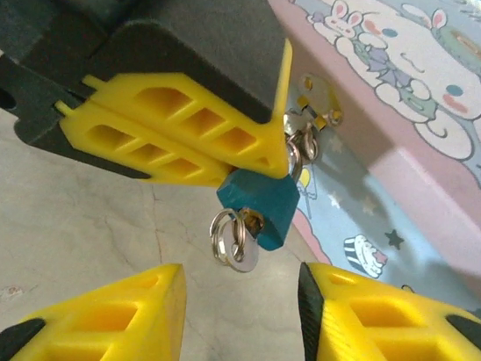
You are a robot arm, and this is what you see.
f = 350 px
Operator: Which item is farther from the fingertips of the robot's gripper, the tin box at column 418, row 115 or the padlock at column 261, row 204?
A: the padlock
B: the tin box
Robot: B
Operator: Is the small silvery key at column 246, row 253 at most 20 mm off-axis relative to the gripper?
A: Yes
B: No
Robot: A
